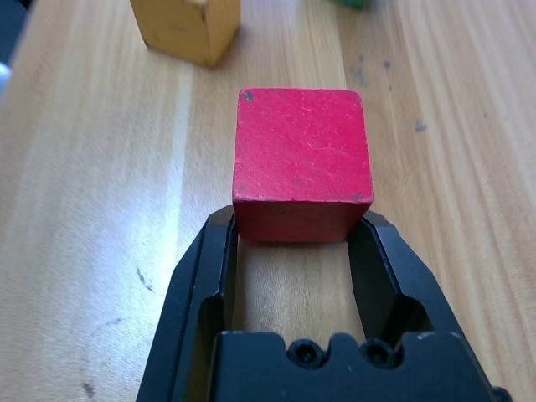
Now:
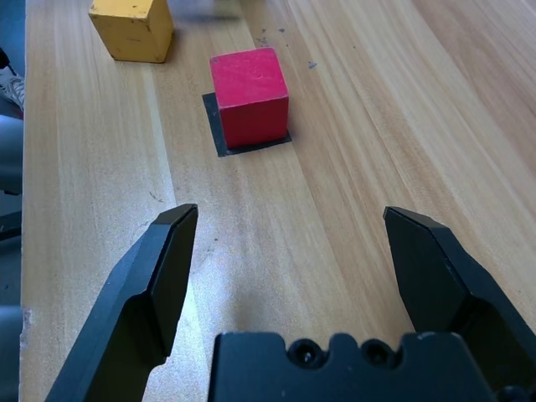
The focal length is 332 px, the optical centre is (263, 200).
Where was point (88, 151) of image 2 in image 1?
[69, 174]
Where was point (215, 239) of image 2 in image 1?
hidden
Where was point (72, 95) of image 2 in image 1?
[75, 82]
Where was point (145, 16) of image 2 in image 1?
[203, 1]
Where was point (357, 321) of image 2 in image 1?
out of view
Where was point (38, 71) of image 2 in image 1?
[42, 37]
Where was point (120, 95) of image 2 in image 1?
[140, 100]
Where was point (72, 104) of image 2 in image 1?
[70, 96]
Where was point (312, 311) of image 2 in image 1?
out of view
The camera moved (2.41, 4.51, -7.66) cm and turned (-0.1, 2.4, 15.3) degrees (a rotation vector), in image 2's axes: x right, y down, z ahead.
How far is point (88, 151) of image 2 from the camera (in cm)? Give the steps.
Match in image 1: (69, 174)
Lens distortion: small
Without the rotation = (69, 174) rotated by (0.1, -2.4, -15.3) degrees = (50, 228)
Shift in y = 228 - 151 = 77 px
Pixels from centre = 228 - 200 = 28 px
Depth = (focal length * move down - pixels from centre * move ahead) / shift = (332 * 4.51 - 28 * (-7.66)) / 77 = (1497.32 - (-214.48)) / 77 = 1711.8 / 77 = 22.2 cm
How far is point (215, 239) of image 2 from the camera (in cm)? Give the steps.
Match in image 1: hidden, so can't triangulate
Depth: about 19.3 cm
